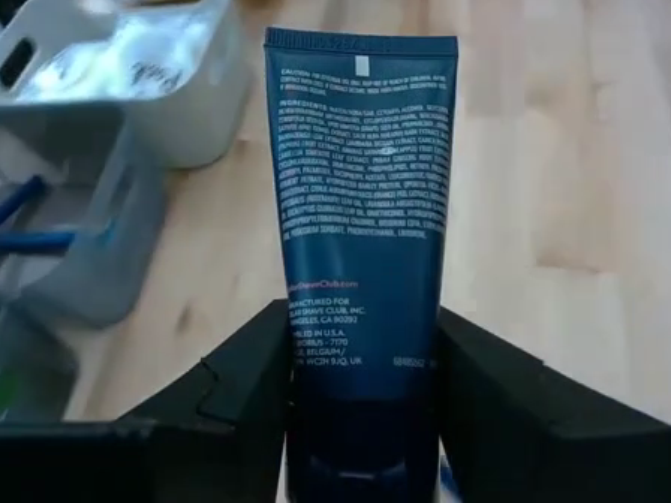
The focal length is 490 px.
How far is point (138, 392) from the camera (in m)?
0.289
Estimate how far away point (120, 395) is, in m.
0.290
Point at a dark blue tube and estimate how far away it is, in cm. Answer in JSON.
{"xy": [361, 189], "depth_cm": 9.1}
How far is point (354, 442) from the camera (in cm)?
8.6
